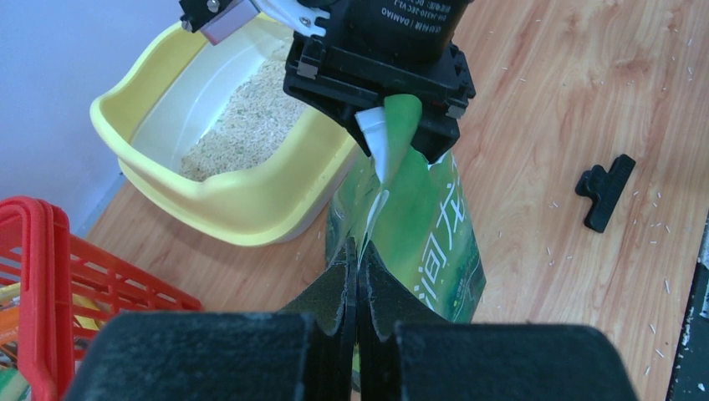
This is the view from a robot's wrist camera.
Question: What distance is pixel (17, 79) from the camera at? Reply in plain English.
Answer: Looks like 41.6 cm.

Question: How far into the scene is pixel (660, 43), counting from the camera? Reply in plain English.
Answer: 47.3 cm from the camera.

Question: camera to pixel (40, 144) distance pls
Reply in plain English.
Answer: Close to 45.8 cm.

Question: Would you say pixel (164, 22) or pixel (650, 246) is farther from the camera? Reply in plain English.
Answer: Pixel (164, 22) is further away.

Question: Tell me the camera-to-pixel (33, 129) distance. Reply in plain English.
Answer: Pixel (33, 129) sits about 44.6 cm away.

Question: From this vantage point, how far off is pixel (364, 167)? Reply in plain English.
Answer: 16.1 cm, roughly.

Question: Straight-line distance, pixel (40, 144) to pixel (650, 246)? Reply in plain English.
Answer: It comes to 73.5 cm.

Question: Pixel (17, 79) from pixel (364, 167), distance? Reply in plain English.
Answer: I'd say 49.2 cm.

